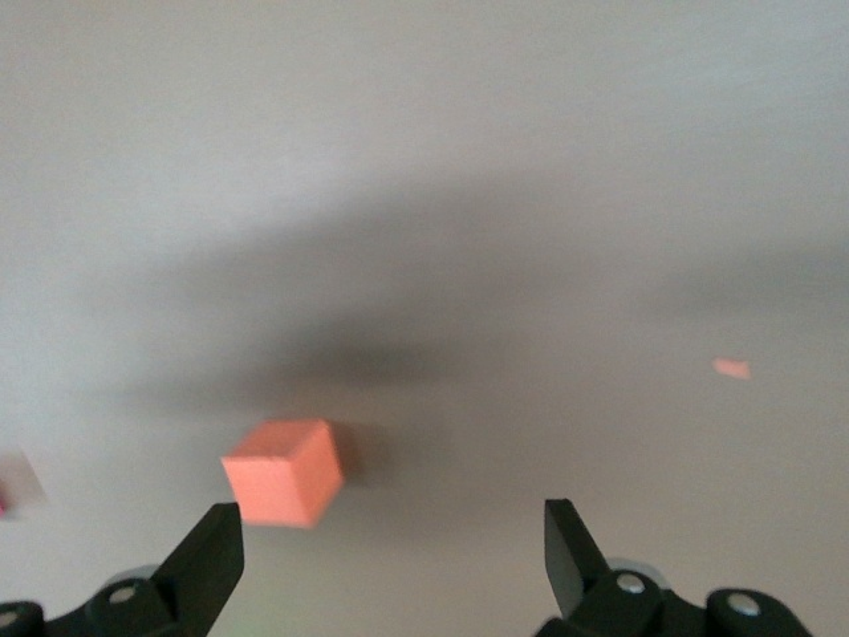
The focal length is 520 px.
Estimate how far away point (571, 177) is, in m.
0.317
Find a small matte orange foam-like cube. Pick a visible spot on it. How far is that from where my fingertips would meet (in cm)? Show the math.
Where the fingertips would meet: at (394, 507), depth ~ 16.4 cm
Small matte orange foam-like cube: at (284, 474), depth ~ 36.8 cm
Ahead = object depth - fingertip depth = 36.8 - 16.4 = 20.4 cm
Right of the fingertips ~ -9.2 cm
Down from the fingertips ~ 5.1 cm
Total distance = sqrt(ahead**2 + right**2 + down**2) = sqrt(20.4**2 + (-9.2)**2 + 5.1**2) = 23.0 cm
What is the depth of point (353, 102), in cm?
33.3
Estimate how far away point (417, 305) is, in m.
0.375
